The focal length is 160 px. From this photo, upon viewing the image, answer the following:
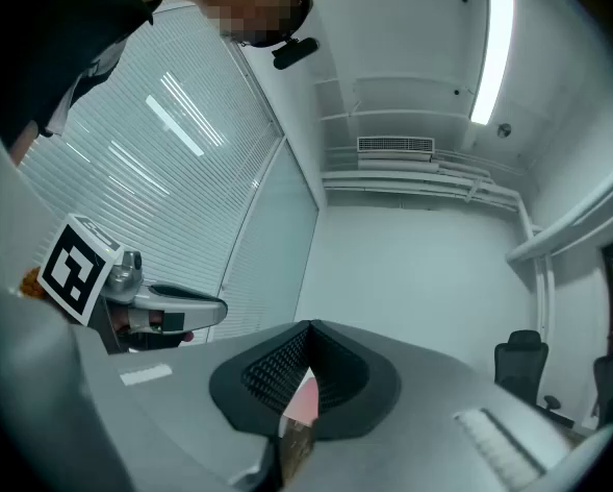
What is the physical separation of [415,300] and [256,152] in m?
2.087

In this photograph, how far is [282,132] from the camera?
1.171m

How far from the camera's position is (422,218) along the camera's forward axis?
6.043ft

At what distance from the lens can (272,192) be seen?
115.1 centimetres

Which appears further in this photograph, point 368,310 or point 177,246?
point 368,310

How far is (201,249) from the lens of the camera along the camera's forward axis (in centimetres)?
67.8

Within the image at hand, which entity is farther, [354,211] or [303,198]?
[354,211]

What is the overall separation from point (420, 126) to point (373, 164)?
83.2 cm

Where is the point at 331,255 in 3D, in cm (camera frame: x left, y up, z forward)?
(-33.5, -13.4, 209.2)

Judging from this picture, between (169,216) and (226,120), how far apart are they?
61.7 centimetres

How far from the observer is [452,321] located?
1245 millimetres

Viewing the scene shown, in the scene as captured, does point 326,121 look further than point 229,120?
Yes

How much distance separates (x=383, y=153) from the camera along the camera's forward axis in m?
1.510

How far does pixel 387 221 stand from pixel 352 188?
67.5 cm

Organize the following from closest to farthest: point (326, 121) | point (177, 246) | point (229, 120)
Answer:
point (177, 246)
point (229, 120)
point (326, 121)

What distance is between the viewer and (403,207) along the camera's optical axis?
6.583ft

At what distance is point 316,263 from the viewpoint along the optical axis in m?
2.018

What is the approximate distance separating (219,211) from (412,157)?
1.961m

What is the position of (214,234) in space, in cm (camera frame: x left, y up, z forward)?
(46.9, 6.1, 74.5)

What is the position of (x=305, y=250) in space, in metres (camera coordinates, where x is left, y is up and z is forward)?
(0.013, -0.053, 1.770)

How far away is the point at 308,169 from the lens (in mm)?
1662

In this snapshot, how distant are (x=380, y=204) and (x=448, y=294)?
4.934 ft

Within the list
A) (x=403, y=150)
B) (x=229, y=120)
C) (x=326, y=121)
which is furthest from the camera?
(x=326, y=121)
